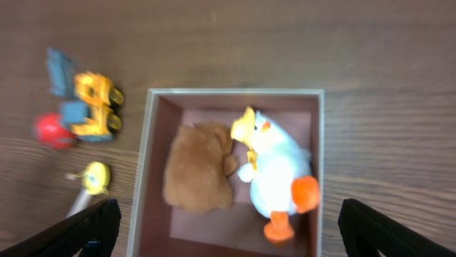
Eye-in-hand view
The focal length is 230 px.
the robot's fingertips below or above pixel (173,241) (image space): above
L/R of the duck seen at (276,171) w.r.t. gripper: right
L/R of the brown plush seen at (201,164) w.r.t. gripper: left
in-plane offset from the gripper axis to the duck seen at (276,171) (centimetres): 5.3 right / 7.5 down
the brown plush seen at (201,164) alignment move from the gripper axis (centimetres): 2.9 left / 7.9 down
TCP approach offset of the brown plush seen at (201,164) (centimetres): 15.4
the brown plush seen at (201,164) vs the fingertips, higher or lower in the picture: higher
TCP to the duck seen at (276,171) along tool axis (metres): 0.136
